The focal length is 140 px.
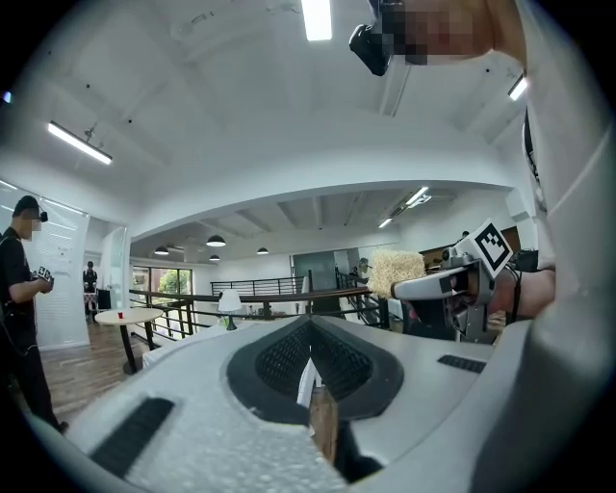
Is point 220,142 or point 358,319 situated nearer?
point 220,142

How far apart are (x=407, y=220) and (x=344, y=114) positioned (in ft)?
17.977

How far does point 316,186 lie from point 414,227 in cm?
556.3

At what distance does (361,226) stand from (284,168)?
17.898 feet

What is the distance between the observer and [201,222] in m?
4.586

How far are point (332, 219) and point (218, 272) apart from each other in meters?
6.398

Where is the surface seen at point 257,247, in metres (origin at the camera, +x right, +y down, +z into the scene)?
(-2.441, 0.171, 6.808)

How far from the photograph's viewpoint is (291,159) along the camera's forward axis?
5.680 ft

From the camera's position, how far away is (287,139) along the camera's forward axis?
1783 mm

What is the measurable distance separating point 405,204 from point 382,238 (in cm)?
249.8

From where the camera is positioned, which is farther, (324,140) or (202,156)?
(202,156)

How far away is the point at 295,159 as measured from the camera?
1.723 meters

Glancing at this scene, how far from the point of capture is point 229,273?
6864mm

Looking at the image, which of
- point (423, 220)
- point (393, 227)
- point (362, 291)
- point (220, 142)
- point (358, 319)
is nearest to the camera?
point (362, 291)

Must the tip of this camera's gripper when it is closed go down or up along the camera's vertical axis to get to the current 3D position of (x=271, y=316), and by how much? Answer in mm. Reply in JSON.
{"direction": "down", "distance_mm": 758}

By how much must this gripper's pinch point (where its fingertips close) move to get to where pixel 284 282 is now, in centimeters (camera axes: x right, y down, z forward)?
(-110.7, 173.2, 649.6)

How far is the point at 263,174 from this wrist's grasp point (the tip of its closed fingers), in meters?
1.993

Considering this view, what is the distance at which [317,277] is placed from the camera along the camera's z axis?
663.0cm

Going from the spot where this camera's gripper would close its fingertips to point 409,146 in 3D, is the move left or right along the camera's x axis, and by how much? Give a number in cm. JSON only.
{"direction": "right", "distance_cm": 142.1}

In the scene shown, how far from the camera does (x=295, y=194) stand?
1.735 m

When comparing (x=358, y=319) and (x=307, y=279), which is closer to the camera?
(x=358, y=319)

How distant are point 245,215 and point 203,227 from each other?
6.017 feet

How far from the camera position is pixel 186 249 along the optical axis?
16.283 feet

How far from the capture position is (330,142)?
1.701 meters

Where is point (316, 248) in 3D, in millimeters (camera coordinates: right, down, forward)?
(373, 204, 6586)

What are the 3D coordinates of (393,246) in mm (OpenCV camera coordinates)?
(3882, 73, 6078)

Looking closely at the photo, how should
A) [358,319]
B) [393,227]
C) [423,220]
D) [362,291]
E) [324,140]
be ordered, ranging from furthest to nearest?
[393,227] > [423,220] > [358,319] > [324,140] > [362,291]
